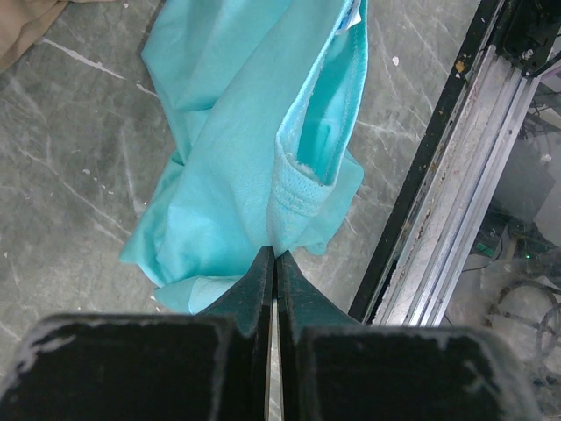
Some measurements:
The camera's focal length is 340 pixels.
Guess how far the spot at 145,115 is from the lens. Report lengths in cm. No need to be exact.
approx. 35cm

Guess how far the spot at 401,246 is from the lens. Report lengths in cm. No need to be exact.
approx. 43cm

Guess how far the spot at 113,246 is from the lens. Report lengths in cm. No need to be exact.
approx. 35cm

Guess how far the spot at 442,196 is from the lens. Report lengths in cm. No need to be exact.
approx. 43cm

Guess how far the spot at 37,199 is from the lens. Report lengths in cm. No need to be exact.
approx. 33cm

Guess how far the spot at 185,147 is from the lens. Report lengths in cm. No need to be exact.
approx. 34cm

